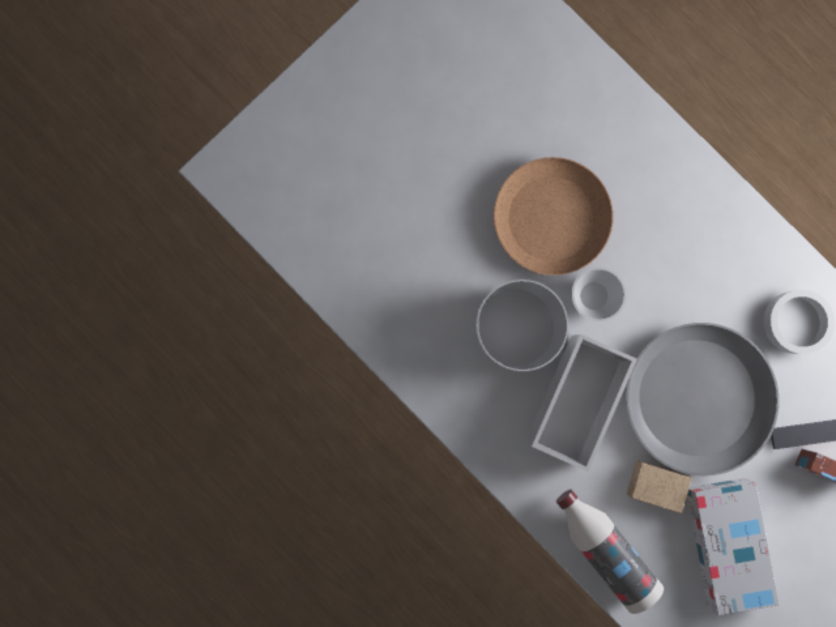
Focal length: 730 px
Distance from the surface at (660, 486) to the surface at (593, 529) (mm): 124
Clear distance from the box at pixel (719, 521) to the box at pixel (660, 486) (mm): 6
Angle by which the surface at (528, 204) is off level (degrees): 0
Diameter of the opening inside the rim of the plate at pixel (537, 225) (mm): 176
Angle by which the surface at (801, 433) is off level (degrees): 1
